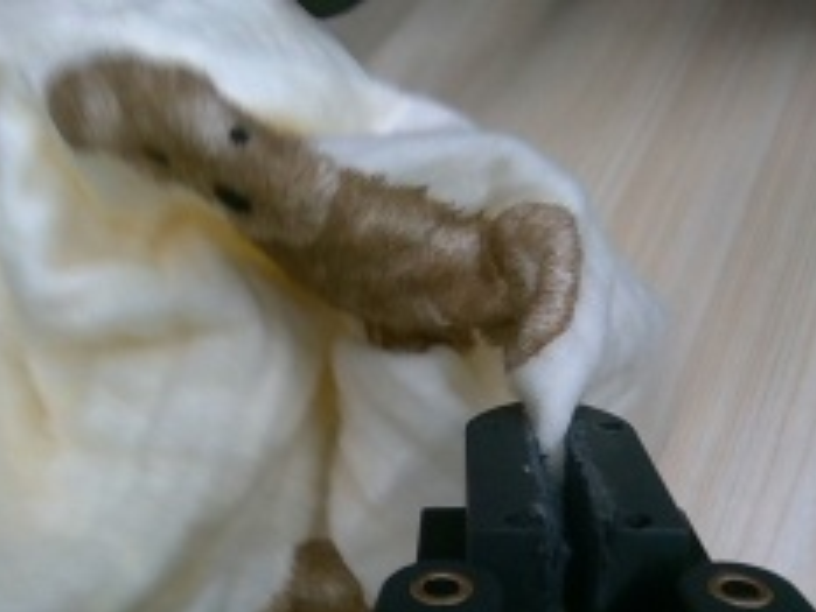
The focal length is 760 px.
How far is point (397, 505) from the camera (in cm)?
10.4
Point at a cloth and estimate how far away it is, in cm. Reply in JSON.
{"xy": [96, 459], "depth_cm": 9.6}
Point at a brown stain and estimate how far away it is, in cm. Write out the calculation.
Pixel: (453, 278)
Endpoints: (55, 120), (569, 313)
Apparent size = √((569 − 55)² + (313 − 120)²) = 549 px
Physical size ≈ 6.7 cm
Depth = focal length × physical size ÷ apparent size = 760 × 6.7 ÷ 549 = 9.3 cm
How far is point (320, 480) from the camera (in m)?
0.110
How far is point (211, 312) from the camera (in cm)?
9.8
